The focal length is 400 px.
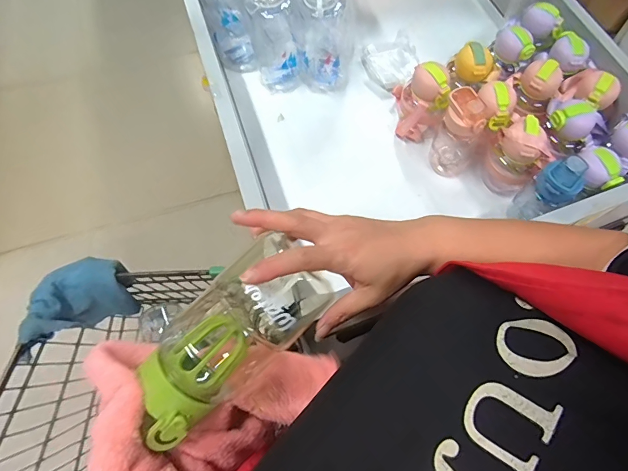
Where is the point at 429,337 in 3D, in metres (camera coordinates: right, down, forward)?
(0.165, 0.141, 0.549)

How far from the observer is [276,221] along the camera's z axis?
32.1 centimetres

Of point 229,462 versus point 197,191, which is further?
point 197,191

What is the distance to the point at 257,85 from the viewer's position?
935mm

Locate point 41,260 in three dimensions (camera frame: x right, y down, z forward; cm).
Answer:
(-98.2, 8.4, 163.8)

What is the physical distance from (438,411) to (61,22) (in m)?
2.622

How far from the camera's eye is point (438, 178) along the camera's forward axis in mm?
819

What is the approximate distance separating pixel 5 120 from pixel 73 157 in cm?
34.2

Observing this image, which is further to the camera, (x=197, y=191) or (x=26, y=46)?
(x=26, y=46)

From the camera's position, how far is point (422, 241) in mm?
329

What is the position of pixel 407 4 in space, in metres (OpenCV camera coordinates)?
(0.259, -0.630, 1.030)

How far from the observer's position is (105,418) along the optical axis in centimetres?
31.4

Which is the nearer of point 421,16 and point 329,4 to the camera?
point 329,4

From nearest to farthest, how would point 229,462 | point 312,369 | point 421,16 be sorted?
point 229,462, point 312,369, point 421,16

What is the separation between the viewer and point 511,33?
0.765 m

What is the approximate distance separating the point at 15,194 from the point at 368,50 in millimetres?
1609

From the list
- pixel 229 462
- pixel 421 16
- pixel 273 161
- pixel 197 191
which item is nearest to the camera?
pixel 229 462

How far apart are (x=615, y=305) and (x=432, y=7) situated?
1.104m

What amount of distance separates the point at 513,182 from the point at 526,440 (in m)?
0.651

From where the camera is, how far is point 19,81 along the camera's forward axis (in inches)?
80.29

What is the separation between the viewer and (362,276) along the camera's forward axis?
1.070 ft

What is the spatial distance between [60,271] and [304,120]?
53.4cm

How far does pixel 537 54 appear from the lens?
2.703 ft
